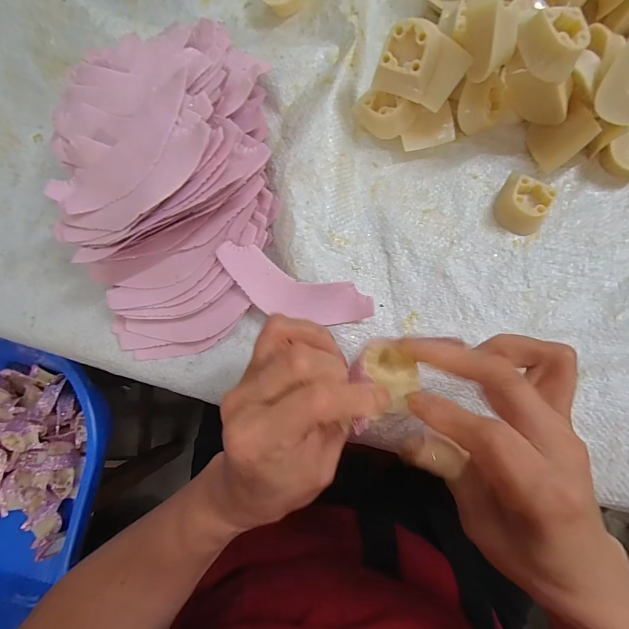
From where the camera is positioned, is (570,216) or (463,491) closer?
(463,491)

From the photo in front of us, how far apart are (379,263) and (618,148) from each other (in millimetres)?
190

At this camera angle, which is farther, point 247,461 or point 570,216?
point 570,216

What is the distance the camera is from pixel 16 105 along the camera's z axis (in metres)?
0.30

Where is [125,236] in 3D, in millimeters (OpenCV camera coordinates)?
(-118, -49, 219)

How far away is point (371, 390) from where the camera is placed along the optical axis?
6.59 inches

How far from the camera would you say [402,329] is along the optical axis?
0.26 metres

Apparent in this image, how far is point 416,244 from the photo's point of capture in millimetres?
270

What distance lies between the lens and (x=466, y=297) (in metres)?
0.26

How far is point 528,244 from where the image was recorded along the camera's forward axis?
0.870 feet

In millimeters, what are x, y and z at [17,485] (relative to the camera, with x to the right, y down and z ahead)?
(-409, 236, 483)

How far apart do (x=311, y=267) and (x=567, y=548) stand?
0.20 meters

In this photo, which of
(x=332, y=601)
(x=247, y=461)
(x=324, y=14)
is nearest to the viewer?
(x=247, y=461)

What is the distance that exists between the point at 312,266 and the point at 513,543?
0.19 metres

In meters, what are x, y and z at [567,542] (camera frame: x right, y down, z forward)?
(0.099, 0.090, 0.137)

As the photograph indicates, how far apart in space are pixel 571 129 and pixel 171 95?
0.907ft

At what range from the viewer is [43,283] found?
278 millimetres

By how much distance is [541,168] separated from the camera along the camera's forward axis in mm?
265

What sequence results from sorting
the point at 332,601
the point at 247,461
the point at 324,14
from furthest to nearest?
the point at 324,14 → the point at 332,601 → the point at 247,461

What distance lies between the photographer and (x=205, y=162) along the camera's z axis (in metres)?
0.21

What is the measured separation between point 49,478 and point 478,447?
0.55m

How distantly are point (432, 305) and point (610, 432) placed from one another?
0.15 meters

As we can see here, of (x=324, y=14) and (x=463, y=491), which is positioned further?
(x=324, y=14)
